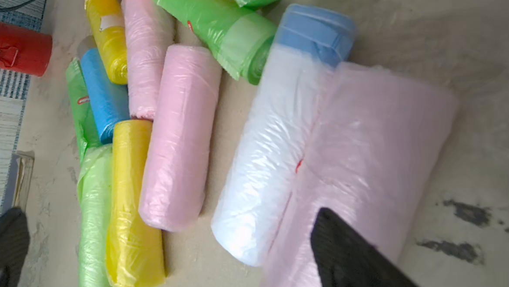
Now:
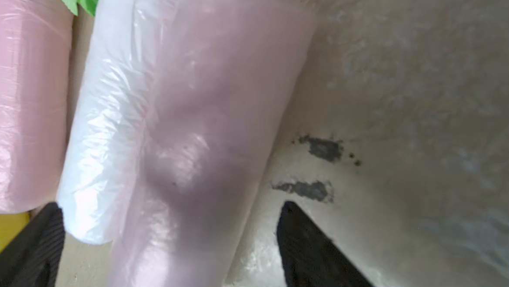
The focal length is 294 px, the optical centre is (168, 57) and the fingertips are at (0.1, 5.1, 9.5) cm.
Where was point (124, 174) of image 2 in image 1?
[278, 208]
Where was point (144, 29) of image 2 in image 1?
[305, 96]
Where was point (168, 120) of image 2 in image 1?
[332, 164]
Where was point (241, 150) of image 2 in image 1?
[398, 197]
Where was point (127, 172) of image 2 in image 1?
[280, 207]
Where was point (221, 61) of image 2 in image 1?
[379, 124]
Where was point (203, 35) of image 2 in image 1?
[364, 104]
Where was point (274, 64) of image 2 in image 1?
[424, 131]
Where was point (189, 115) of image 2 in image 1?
[352, 161]
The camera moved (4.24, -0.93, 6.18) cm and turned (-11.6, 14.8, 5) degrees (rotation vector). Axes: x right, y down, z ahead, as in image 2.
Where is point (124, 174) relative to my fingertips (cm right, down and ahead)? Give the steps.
Same point in image 1: (278, 208)
Lens distortion: small
Without the rotation = (278, 208) rotated by (11.6, -14.8, -5) degrees = (201, 127)
Parallax in x = 201 − 124 = 77 px
Pixels from centre = 201 − 168 = 33 px
Depth = (focal length × move right − pixels from centre × move ahead) ÷ parallax = (294 × 4.24 − 33 × 6.18) ÷ 77 = (1246.56 − 203.94) ÷ 77 = 1042.62 ÷ 77 = 13.5 cm
Right of the camera ≈ -2.1 cm
Down from the camera ≈ 5.1 cm
From the fingertips = (right, down, depth) − fingertips = (-2.1, 5.1, 13.5) − (0.1, 5.1, 9.5) = (-2.2, 0.0, 4.0) cm
Between the fingers? no
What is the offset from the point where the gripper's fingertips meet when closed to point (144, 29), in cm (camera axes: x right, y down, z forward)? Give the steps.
Same point in image 1: (305, 96)
Lens distortion: small
Without the rotation = (305, 96) rotated by (11.6, -14.8, -5) degrees = (221, 27)
Parallax in x = 221 − 144 = 77 px
Pixels from centre = 221 − 168 = 53 px
Depth = (focal length × move right − pixels from centre × move ahead) ÷ parallax = (294 × 4.24 − 53 × 6.18) ÷ 77 = (1246.56 − 327.54) ÷ 77 = 919.02 ÷ 77 = 11.9 cm
Right of the camera = (x − centre x) × depth ÷ focal length = (144 − 168) × 11.9 ÷ 294 = -1.0 cm
Down from the camera = (y − centre y) × depth ÷ focal length = (29 − 57) × 11.9 ÷ 294 = -1.1 cm
From the fingertips = (right, down, depth) − fingertips = (-1.0, -1.1, 11.9) − (0.1, 5.1, 9.5) = (-1.1, -6.2, 2.4) cm
Between the fingers? no
